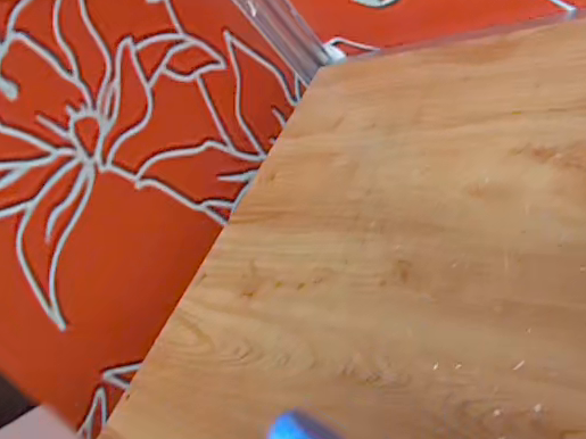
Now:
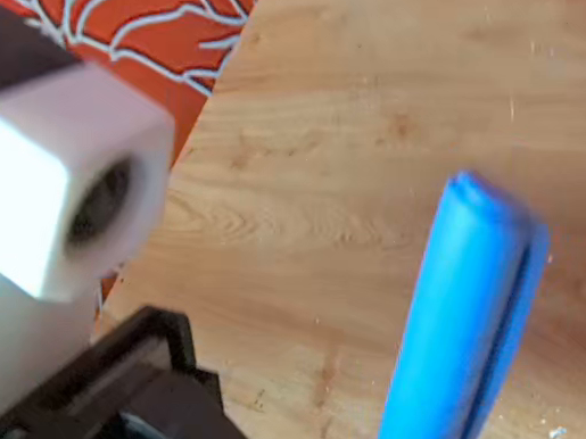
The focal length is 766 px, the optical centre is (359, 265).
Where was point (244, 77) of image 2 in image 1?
[258, 211]
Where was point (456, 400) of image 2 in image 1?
moved
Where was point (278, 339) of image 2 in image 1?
out of view
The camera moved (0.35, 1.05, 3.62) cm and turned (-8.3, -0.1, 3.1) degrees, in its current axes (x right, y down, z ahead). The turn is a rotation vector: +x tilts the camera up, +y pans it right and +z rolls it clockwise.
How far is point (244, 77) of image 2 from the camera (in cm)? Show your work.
Match in image 1: (258, 211)
Lens distortion: small, but non-square pixels can throw off triangulation
Depth: about 73.7 cm
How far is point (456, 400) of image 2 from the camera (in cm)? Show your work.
Match in image 1: it moved, so can't triangulate
Depth: about 10.6 cm
